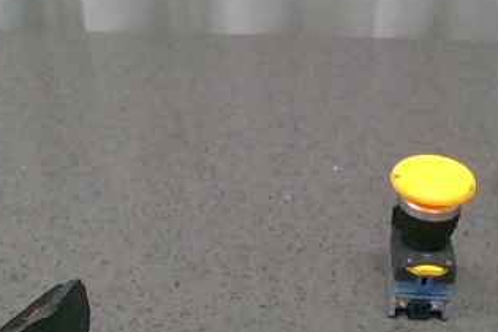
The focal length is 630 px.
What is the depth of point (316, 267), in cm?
35.0
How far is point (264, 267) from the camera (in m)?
0.349
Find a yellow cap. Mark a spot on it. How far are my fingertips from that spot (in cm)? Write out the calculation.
Where the fingertips would meet: at (336, 295), depth ≈ 10.2 cm
Yellow cap: at (430, 181), depth ≈ 28.8 cm
Ahead = object depth - fingertip depth = 28.8 - 10.2 = 18.6 cm
Right of the fingertips ≈ 5.9 cm
Down from the fingertips ≈ -1.3 cm
Total distance = sqrt(ahead^2 + right^2 + down^2) = sqrt(18.6^2 + 5.9^2 + (-1.3)^2) = 19.6 cm
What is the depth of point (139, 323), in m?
0.309
